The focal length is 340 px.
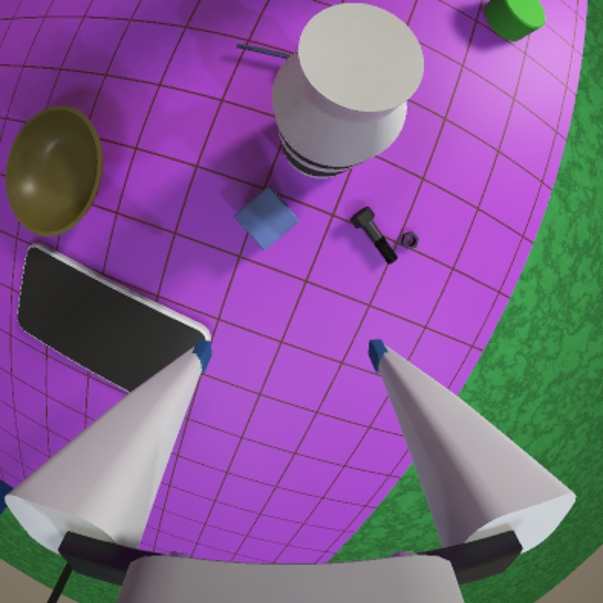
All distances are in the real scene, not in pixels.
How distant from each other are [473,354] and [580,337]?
1629 mm

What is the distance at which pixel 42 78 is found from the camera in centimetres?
16.1

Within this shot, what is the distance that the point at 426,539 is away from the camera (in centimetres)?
166.4

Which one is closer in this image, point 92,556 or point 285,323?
point 92,556

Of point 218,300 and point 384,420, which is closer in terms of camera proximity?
point 218,300

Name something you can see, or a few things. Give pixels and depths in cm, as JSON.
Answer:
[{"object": "bolt", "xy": [372, 233], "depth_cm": 19.5}, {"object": "nut", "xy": [404, 239], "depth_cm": 20.1}, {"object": "bowl", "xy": [54, 170], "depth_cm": 18.0}, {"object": "phone", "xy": [100, 320], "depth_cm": 20.8}, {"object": "bottle", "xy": [346, 84], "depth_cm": 6.7}, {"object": "cylinder", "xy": [514, 13], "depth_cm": 13.2}]

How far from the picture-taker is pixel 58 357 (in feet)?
0.74

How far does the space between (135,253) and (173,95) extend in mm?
105

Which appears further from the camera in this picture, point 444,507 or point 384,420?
point 384,420

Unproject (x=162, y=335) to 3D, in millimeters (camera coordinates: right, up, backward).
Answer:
(-91, -23, -212)

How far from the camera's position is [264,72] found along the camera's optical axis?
17.3cm

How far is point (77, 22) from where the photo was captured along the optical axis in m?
0.15

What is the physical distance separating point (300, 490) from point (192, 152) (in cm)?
27.4

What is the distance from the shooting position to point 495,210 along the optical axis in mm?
201

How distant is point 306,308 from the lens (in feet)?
0.71

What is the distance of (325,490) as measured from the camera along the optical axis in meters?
0.27

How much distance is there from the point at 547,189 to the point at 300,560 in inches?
16.59

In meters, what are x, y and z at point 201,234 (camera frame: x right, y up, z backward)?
(-0.061, 0.041, -0.202)
